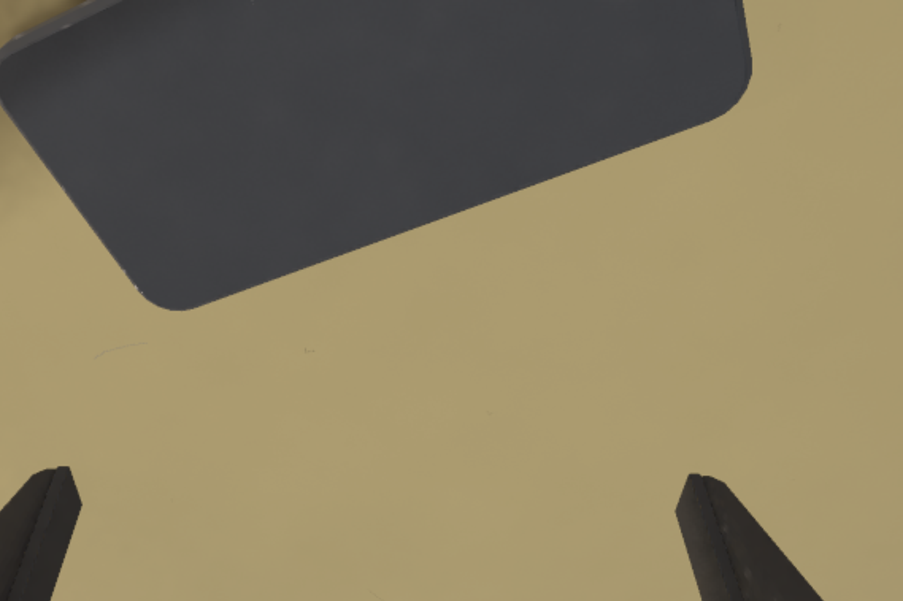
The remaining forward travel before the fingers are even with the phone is 116 mm.
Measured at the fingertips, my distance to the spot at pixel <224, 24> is 123 mm.
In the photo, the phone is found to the left of the gripper.
